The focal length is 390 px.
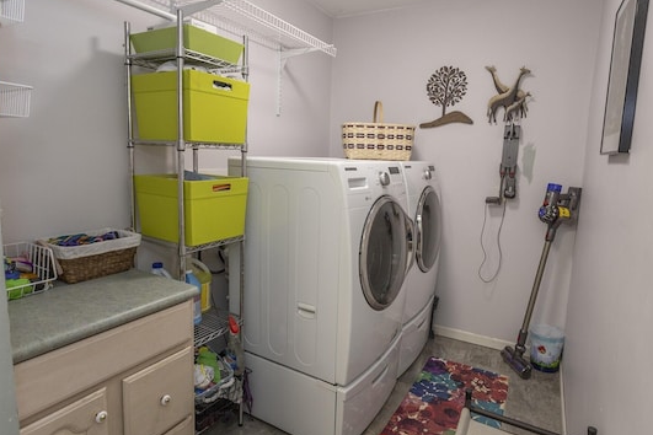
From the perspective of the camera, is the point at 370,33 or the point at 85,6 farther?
the point at 370,33

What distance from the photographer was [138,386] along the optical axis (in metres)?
1.28

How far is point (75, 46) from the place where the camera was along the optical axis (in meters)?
1.57

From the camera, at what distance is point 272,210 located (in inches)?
74.6

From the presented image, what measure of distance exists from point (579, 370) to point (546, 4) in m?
2.23

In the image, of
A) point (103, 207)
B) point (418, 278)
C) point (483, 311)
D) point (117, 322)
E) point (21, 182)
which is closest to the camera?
point (117, 322)

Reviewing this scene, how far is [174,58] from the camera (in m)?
1.64

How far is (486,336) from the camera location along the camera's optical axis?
9.58 feet

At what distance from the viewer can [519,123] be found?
8.60 ft

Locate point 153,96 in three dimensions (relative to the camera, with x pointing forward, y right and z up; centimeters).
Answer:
(164, -71, 50)

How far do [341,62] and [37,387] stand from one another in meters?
2.96

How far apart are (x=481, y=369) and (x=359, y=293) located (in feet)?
4.72

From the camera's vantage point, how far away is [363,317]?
71.1 inches

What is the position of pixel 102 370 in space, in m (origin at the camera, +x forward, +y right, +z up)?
(1.17, -0.65, -0.44)

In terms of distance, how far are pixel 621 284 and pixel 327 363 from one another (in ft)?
3.92

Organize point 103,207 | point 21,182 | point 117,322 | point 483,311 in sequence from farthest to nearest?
point 483,311
point 103,207
point 21,182
point 117,322

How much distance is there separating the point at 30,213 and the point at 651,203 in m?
1.98

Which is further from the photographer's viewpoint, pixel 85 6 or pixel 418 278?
pixel 418 278

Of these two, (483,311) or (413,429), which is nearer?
(413,429)

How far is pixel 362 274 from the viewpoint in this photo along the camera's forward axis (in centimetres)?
174

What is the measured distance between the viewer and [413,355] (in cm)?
262

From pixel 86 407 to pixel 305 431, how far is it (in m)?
1.09

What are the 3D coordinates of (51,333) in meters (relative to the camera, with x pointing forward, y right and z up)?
(1.05, -0.71, -0.30)
